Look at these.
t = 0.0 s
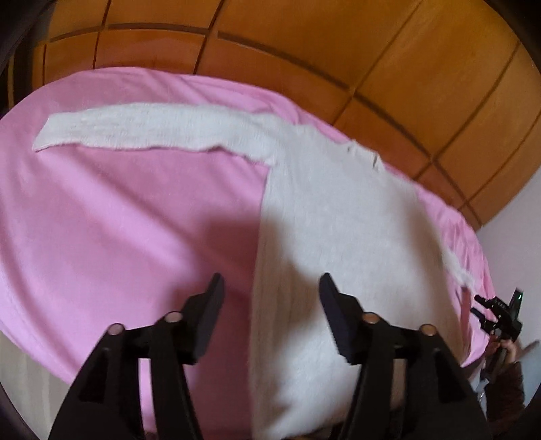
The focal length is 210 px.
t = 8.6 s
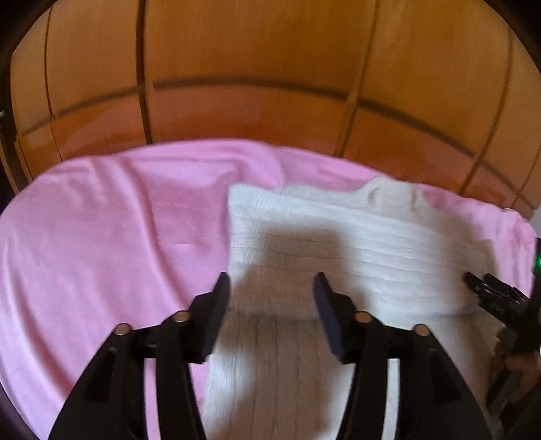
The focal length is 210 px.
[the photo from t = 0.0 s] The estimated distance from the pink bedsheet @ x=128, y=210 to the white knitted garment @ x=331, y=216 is 0.237 m.
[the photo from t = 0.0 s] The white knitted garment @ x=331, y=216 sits 0.263 m from the camera.
